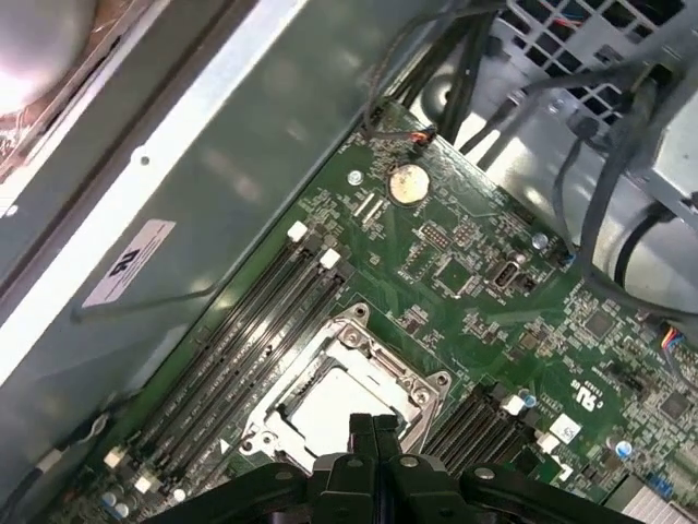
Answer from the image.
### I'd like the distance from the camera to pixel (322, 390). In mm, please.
roughly 220 millimetres

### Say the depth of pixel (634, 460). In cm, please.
roughly 22.4 centimetres

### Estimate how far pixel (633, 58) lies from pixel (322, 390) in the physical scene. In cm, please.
roughly 20.4 centimetres

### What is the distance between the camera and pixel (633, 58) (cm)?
roughly 17.9 centimetres

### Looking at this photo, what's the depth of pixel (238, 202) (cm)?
roughly 16.0 centimetres

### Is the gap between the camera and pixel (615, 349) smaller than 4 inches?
no

